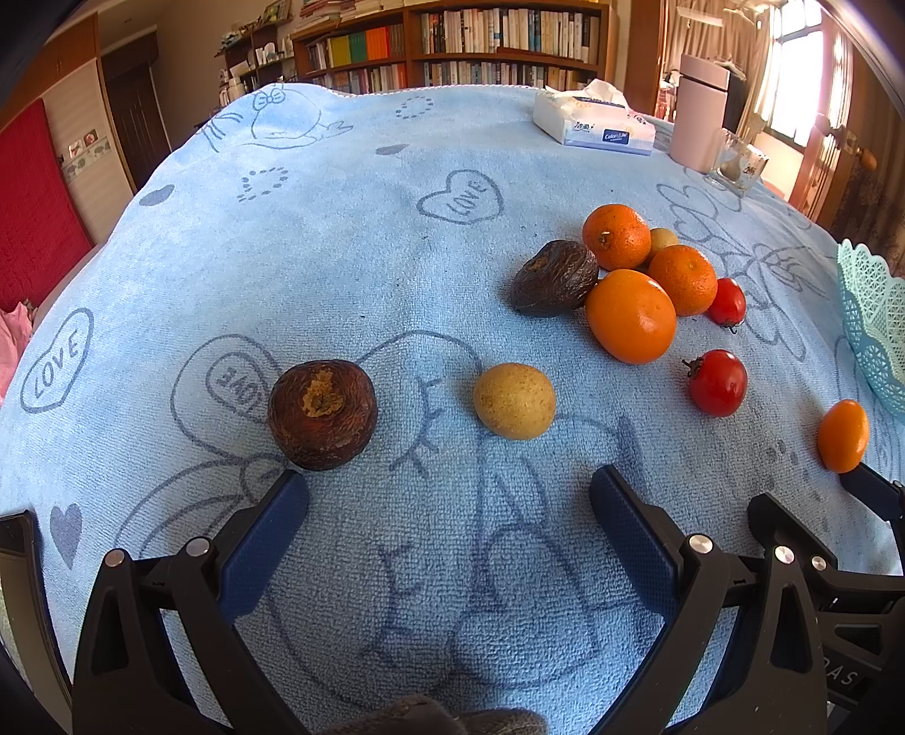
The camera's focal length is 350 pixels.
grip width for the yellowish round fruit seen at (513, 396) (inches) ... 1.1
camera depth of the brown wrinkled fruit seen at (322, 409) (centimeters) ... 10.5
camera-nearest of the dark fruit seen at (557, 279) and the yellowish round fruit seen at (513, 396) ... yellowish round fruit
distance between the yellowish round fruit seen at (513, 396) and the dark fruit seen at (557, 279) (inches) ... 2.3
